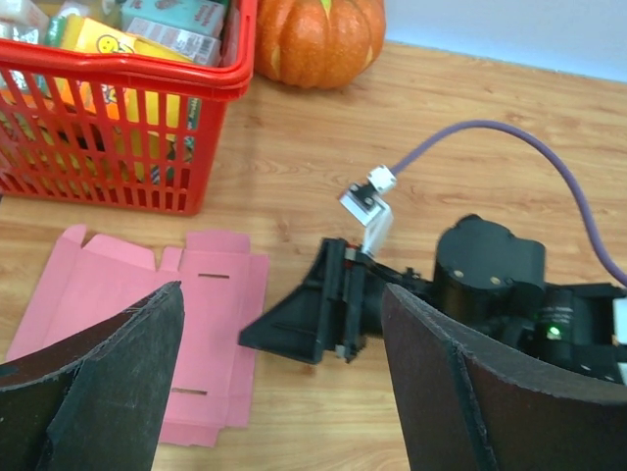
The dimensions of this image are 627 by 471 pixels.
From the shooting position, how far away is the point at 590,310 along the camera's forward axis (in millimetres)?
305

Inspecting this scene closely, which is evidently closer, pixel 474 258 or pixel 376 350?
pixel 474 258

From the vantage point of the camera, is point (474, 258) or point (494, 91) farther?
point (494, 91)

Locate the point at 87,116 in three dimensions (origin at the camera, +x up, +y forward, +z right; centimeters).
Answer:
(9.7, 33.2, -18.4)

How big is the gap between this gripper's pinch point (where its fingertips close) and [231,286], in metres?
0.332

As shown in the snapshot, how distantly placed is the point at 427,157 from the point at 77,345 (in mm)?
624

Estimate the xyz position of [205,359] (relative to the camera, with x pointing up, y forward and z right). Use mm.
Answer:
(-126, 421, -110)

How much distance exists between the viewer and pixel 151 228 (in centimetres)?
47.8

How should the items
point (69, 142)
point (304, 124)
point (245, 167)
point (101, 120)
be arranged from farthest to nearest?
point (304, 124)
point (245, 167)
point (69, 142)
point (101, 120)

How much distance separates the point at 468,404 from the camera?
0.082 m

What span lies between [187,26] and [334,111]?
0.806ft

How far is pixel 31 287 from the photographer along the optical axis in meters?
0.412

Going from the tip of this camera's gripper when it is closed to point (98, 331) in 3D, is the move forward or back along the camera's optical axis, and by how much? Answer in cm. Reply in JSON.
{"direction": "back", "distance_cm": 5.5}

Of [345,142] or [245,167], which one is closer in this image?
[245,167]

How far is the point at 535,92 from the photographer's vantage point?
0.810 metres

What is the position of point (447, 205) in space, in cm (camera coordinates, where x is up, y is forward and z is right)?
(4.2, 61.1, 18.7)

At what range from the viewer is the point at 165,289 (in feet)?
0.419

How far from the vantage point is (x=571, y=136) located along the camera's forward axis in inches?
30.19

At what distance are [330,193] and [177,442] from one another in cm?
34.4

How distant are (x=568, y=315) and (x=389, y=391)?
0.212m

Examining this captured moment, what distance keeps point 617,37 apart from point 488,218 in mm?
532

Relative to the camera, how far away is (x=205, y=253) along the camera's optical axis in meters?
0.480

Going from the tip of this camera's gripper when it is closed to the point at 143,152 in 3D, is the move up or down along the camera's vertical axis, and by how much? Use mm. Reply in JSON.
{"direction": "up", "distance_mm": 94}

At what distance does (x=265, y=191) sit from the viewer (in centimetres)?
54.5

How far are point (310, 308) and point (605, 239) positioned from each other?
1.766 feet

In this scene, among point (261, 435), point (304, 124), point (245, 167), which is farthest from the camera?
point (304, 124)

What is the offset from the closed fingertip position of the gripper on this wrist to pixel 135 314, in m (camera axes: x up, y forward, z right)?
(-0.001, -0.045, -0.034)
